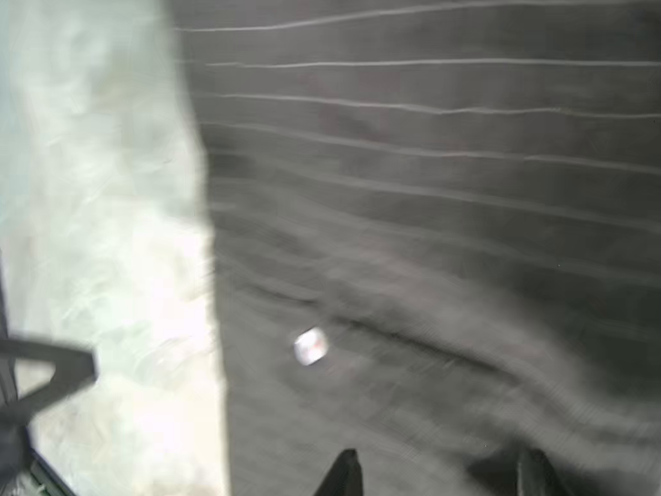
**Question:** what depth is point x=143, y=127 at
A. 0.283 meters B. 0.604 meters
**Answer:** A.

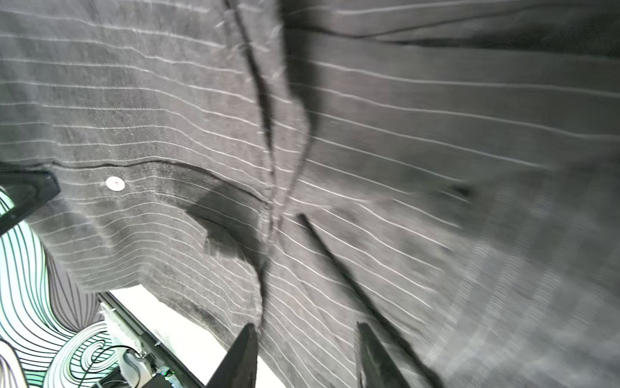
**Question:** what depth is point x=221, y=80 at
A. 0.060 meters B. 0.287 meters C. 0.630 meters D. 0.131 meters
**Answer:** D.

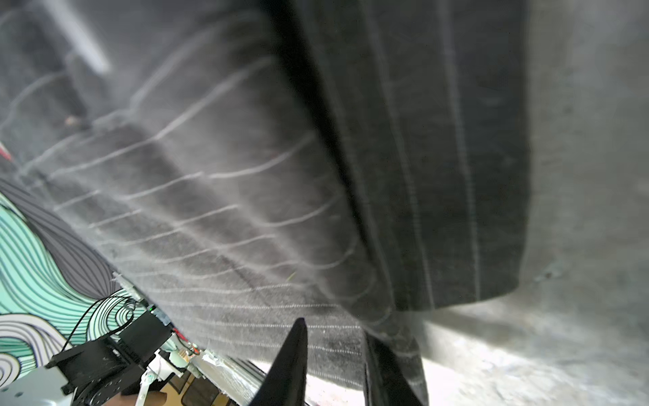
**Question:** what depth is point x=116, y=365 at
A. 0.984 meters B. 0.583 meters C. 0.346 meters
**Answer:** C.

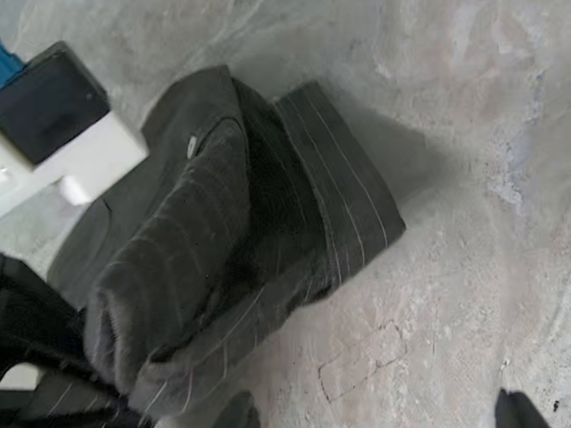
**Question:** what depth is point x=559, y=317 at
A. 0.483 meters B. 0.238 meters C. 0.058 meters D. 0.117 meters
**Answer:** B.

